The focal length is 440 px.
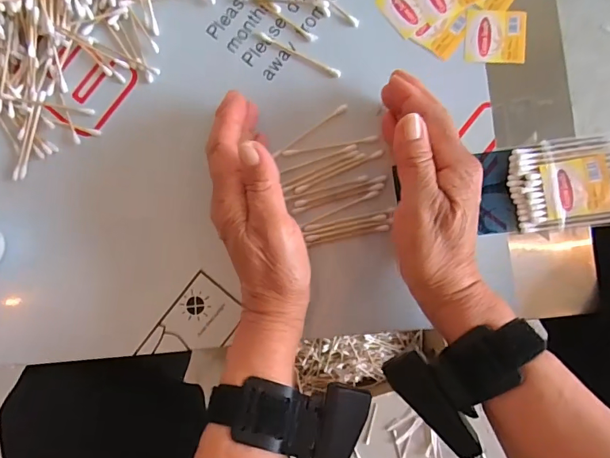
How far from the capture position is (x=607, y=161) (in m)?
0.315

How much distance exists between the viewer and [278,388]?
256mm

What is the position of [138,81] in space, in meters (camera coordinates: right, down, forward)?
(-0.133, -0.117, 0.349)

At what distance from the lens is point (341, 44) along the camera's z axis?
34.2cm

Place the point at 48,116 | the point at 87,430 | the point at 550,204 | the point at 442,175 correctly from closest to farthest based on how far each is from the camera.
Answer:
the point at 442,175 → the point at 550,204 → the point at 48,116 → the point at 87,430

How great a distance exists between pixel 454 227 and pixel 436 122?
6.6cm

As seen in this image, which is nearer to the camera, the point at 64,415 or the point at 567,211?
the point at 567,211

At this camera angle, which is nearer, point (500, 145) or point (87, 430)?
point (500, 145)

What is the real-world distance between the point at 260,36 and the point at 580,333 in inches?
12.81

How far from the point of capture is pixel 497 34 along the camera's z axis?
334 millimetres

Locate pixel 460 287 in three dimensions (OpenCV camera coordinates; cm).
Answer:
(9.0, 3.4, 26.0)

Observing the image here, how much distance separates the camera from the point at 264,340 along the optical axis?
0.265 meters

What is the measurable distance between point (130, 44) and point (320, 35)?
151 millimetres

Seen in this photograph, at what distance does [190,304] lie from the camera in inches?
13.39

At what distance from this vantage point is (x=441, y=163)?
26.3 centimetres

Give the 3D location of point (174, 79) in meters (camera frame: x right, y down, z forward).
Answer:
(-0.103, -0.118, 0.347)

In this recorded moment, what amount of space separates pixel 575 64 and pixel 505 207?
0.662 m

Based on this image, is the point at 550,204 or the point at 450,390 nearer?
the point at 450,390

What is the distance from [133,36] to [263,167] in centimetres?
18.5

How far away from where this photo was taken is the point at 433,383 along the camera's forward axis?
280 mm

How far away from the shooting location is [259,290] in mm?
268

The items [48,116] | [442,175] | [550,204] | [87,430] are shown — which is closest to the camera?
[442,175]

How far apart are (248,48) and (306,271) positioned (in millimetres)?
190
